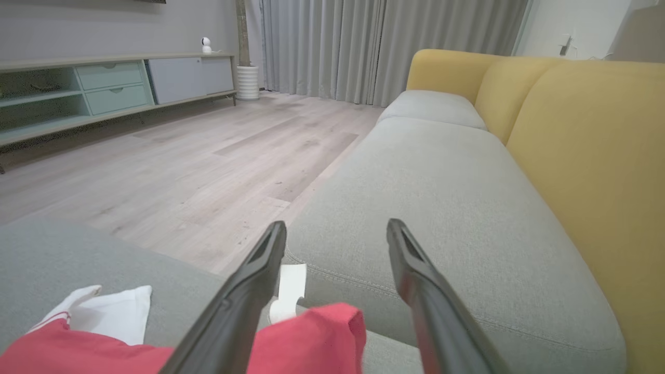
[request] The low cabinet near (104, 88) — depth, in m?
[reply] Approximately 1.570 m.
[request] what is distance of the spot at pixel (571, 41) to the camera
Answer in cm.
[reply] Roughly 134.0 cm from the viewpoint.
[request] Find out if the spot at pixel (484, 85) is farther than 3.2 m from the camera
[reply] No.
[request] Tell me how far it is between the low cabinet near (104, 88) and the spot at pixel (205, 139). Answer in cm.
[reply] They're about 66.6 cm apart.
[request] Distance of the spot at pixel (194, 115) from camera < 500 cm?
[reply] Yes.
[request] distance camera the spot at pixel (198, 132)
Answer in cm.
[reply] The camera is 192.1 cm from the spot at pixel (198, 132).
